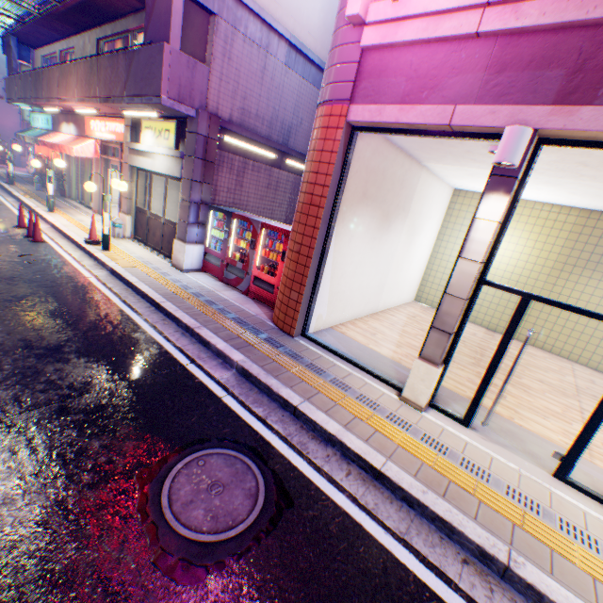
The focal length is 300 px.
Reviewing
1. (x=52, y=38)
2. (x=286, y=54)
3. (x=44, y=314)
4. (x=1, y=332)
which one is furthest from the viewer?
(x=52, y=38)

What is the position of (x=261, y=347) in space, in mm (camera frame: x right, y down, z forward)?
(-773, 882, 5820)

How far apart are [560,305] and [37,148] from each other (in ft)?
84.0

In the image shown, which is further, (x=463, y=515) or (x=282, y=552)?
(x=463, y=515)

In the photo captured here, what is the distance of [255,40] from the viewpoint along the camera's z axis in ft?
27.2

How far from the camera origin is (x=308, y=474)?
3615mm

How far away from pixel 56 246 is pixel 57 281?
3.26 meters

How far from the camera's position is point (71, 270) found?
7.83m

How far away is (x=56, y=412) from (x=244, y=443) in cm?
230

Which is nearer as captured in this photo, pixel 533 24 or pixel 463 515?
pixel 463 515

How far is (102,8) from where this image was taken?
10117 mm

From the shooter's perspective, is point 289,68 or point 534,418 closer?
point 534,418

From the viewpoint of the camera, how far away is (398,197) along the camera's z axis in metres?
7.91

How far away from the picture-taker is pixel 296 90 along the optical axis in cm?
995

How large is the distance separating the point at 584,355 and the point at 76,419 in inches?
498

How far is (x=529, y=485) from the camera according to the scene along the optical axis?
3965 mm

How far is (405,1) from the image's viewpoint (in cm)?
427

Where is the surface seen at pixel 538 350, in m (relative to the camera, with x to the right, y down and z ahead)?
(7.71, 1.58, 9.81)

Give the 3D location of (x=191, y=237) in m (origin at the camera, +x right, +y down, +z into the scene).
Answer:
(-3.25, -1.88, 8.93)

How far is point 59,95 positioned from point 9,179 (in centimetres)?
906

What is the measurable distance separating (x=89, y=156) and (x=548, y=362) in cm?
1820

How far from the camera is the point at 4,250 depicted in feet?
26.7

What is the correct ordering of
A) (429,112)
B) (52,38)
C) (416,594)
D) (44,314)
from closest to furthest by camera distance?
(416,594), (429,112), (44,314), (52,38)
